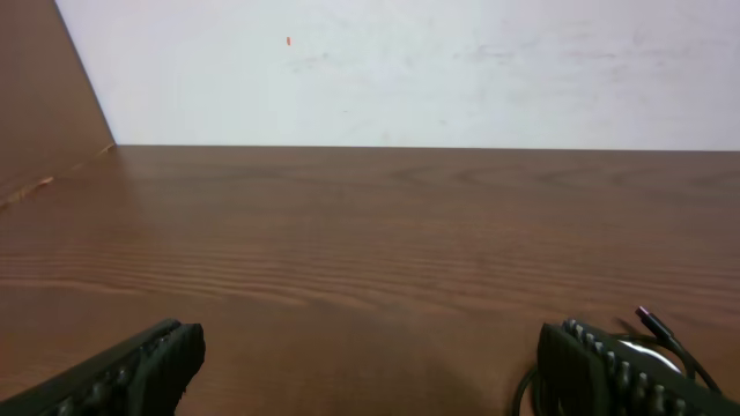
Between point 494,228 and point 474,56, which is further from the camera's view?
point 474,56

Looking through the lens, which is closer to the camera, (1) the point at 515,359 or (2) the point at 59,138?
(1) the point at 515,359

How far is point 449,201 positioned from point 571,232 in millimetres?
140

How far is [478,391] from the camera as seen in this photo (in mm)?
256

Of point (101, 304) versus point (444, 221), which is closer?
point (101, 304)

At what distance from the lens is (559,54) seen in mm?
516

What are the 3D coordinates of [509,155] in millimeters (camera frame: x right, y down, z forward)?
(209, -81, 573)

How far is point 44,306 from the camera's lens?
33.8cm

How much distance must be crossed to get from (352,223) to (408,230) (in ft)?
0.216

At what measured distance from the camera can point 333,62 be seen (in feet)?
1.822

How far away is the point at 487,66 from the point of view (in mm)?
534

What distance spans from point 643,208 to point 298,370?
1.394 feet

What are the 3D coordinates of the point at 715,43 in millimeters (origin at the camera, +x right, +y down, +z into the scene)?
(451, -218, 491)

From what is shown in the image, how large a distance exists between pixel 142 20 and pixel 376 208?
1.490 feet

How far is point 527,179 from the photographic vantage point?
50.7cm

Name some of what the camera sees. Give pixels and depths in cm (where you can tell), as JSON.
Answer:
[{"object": "cables", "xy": [661, 336]}, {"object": "pale wall", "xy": [405, 69], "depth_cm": 54.9}, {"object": "wooden side panel", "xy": [46, 105], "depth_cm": 55.0}]

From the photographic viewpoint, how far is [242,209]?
1.541 feet

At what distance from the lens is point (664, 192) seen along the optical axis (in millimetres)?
467
